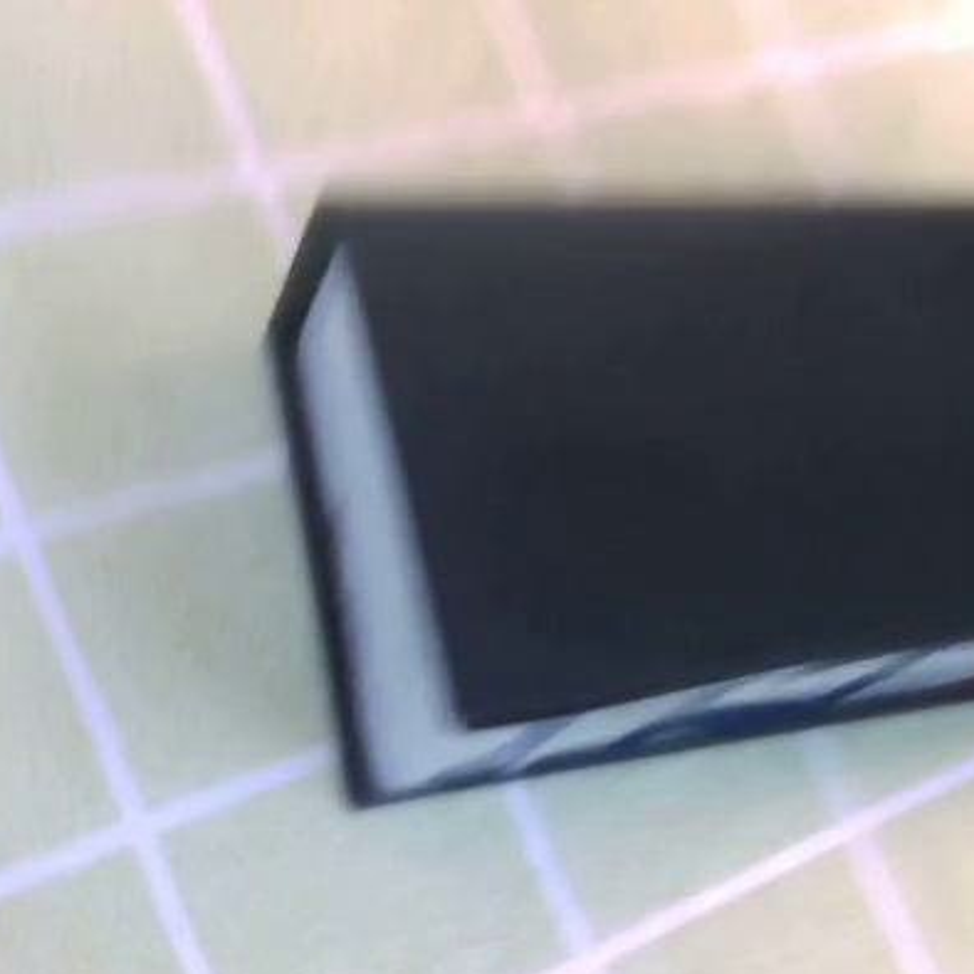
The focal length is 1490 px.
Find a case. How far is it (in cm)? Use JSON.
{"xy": [804, 446], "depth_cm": 17.9}
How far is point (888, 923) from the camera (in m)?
0.215
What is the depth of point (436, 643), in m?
0.156
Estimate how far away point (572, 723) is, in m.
0.165
